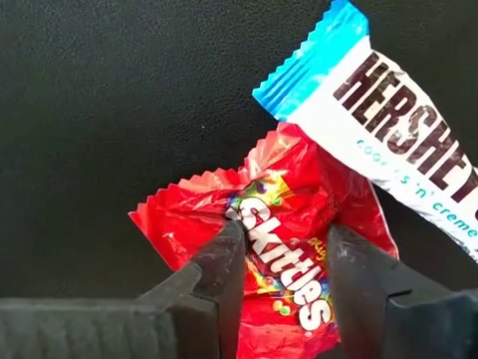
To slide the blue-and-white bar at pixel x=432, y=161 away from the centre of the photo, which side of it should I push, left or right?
Left.

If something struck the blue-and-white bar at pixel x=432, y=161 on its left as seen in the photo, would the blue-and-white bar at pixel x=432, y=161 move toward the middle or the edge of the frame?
The edge.

